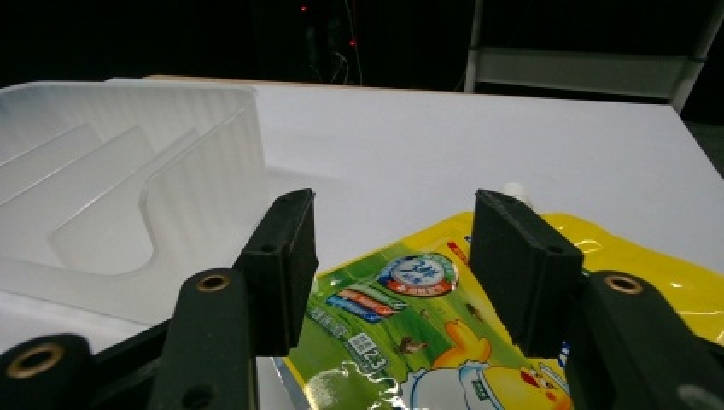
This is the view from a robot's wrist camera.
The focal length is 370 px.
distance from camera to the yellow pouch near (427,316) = 16.6 cm
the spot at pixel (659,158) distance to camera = 30.7 cm
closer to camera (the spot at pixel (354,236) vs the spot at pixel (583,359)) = the spot at pixel (583,359)
